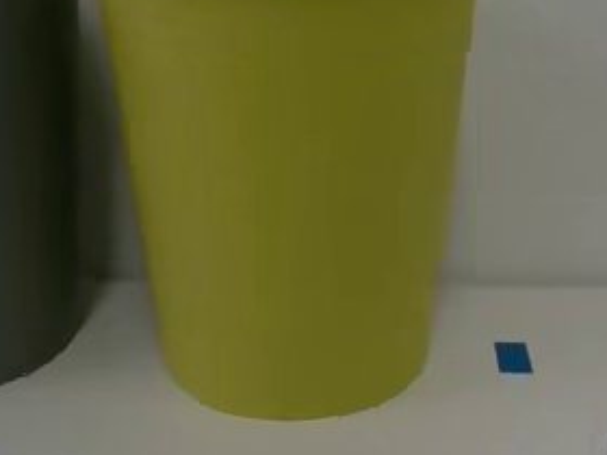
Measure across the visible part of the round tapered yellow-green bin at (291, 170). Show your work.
Real size ≈ 16.3 cm
Edges: (136, 192), (452, 182)
Size in the image = √((452 - 136)² + (192 - 182)²) = 316 px
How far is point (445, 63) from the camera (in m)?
0.398
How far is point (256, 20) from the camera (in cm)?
35.7
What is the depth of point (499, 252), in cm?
60.5
